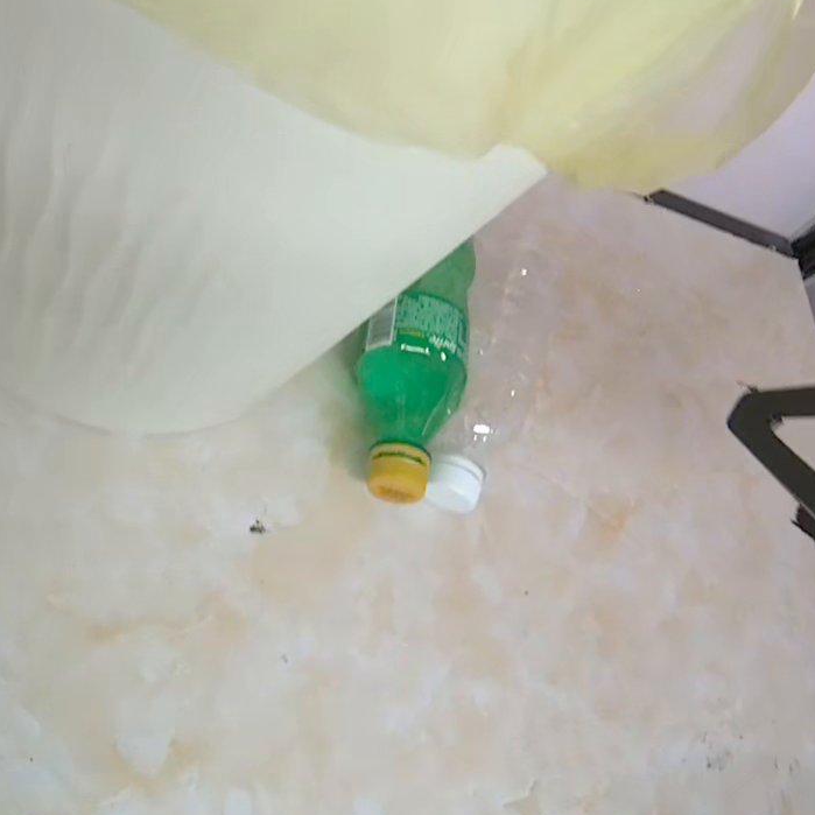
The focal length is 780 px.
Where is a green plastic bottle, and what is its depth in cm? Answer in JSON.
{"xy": [417, 331], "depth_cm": 40.3}
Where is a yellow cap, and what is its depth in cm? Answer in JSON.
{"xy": [394, 462], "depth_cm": 39.0}
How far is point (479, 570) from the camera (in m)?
0.45
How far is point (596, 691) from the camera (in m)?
0.46
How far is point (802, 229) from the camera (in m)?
0.81
